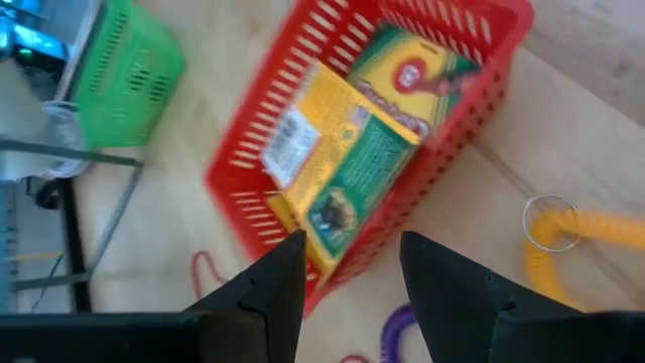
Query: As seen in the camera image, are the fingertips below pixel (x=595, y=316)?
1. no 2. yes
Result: 1. no
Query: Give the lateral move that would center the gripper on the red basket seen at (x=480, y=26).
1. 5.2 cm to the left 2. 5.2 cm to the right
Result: 2. 5.2 cm to the right
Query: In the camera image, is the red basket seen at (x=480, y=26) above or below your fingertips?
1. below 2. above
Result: 2. above
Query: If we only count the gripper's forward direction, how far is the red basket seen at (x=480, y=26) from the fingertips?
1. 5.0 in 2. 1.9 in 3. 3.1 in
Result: 2. 1.9 in
